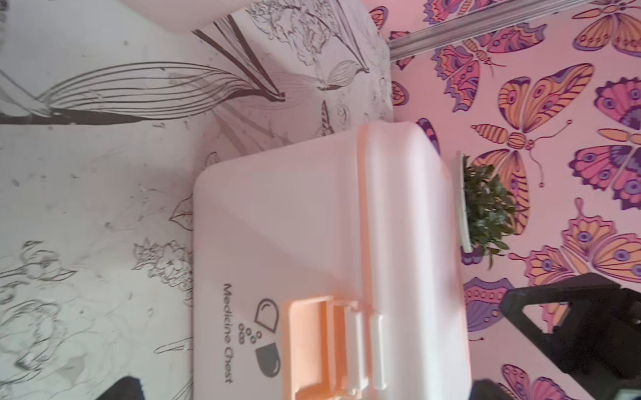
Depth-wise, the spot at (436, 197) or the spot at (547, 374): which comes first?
That would be the spot at (436, 197).
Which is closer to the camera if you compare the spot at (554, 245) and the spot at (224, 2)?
I'd say the spot at (224, 2).
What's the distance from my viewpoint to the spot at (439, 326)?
The depth is 163 millimeters.
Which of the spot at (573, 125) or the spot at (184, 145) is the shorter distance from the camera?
The closer one is the spot at (184, 145).
